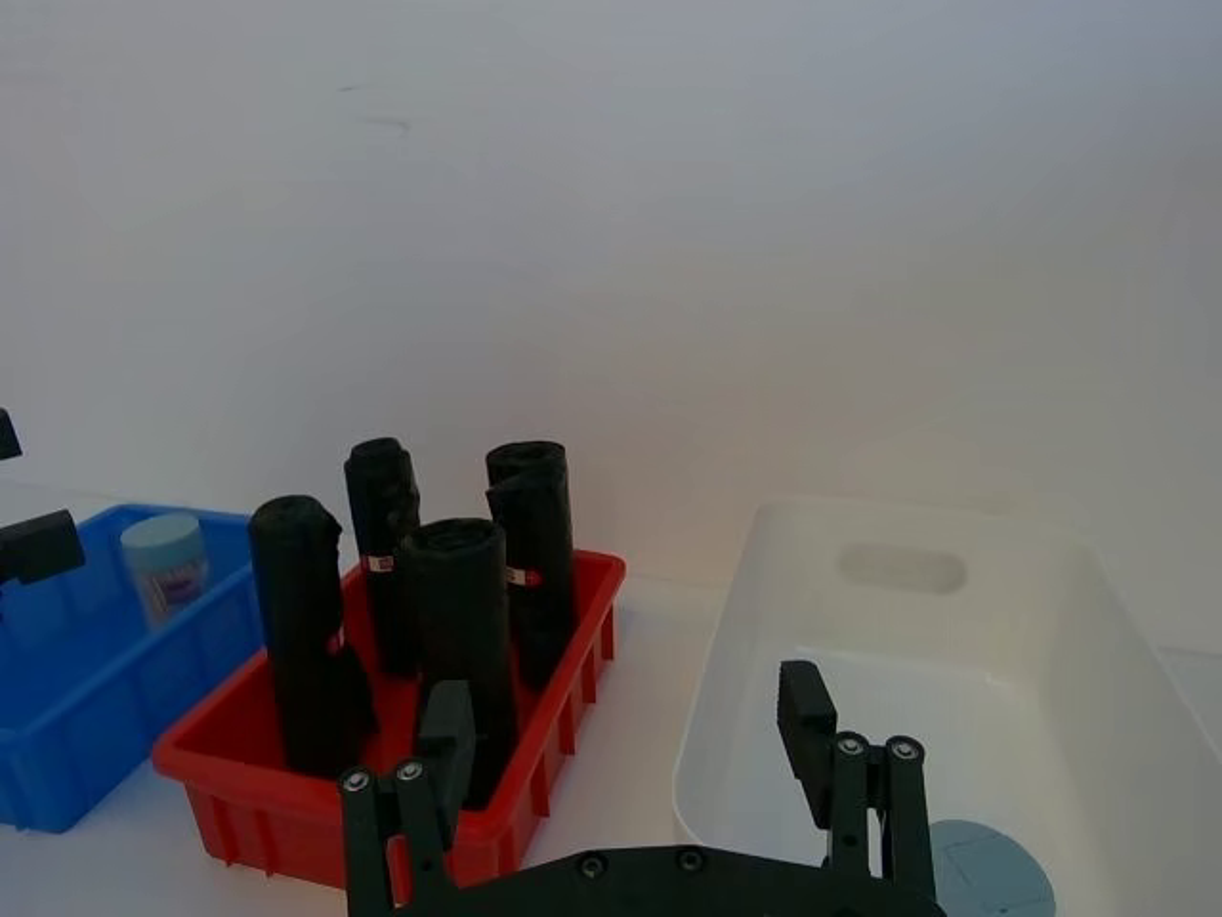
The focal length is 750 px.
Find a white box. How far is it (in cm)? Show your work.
Location: (974, 635)
Endpoints: (953, 818), (1012, 522)
Apparent size = √((1012 - 953)² + (818 - 522)²) = 302 px
True size ≈ 17.9 cm
Distance from the camera = focal length × true size / apparent size = 750 × 17.9 / 302 = 44.5 cm
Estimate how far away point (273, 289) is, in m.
0.622
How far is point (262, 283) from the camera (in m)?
0.623
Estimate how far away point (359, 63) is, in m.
0.526
